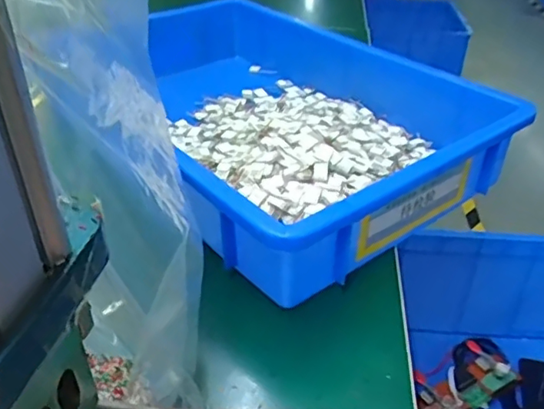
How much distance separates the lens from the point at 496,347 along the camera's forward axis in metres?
0.982

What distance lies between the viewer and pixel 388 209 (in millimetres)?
392

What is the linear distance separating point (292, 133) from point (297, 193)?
70 mm

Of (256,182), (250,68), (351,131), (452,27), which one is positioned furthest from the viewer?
(452,27)

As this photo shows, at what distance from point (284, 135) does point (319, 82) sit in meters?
0.149

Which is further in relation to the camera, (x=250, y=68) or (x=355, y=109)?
(x=250, y=68)

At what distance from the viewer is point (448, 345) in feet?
3.287

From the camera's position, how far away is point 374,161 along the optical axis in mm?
491

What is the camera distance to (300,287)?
14.67 inches

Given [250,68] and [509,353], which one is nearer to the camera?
[250,68]

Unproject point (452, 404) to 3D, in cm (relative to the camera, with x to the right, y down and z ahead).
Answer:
(28.0, 30.9, 86.0)

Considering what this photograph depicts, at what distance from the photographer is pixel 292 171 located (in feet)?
1.586

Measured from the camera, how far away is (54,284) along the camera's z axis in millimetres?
159

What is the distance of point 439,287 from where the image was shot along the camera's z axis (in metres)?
0.988

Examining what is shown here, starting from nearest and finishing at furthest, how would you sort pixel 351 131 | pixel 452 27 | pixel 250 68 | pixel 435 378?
pixel 351 131 < pixel 250 68 < pixel 435 378 < pixel 452 27

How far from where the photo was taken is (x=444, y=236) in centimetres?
88.7

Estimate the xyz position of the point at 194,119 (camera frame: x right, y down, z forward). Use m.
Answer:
(-0.079, -0.087, 0.579)

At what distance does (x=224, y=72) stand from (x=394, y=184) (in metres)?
0.402

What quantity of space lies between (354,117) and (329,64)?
0.084m

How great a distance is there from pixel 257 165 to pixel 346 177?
78 mm

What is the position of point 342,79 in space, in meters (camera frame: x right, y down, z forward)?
(0.075, -0.133, 0.595)

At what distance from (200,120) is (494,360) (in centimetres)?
64.6
